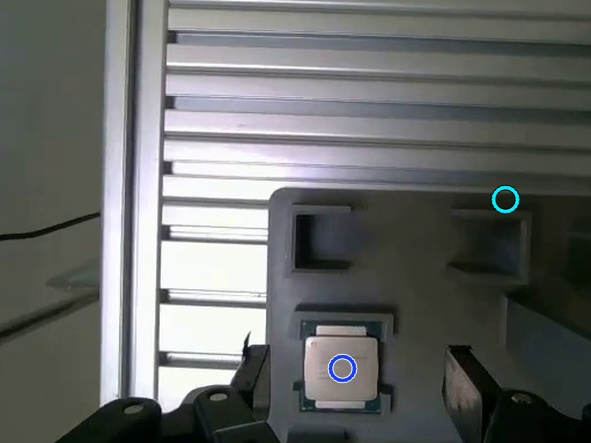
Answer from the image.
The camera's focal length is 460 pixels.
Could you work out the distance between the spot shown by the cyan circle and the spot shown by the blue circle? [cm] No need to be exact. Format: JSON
{"estimate_cm": 14}
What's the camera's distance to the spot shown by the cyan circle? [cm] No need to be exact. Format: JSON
{"estimate_cm": 27}
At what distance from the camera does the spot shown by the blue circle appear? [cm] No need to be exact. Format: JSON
{"estimate_cm": 26}
